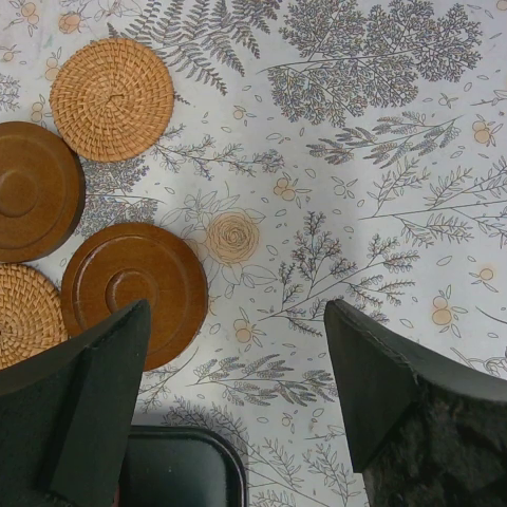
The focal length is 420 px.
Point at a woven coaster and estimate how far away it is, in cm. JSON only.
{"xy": [112, 94], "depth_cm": 31.8}
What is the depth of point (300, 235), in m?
0.300
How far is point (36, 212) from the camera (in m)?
0.315
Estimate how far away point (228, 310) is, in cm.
30.3
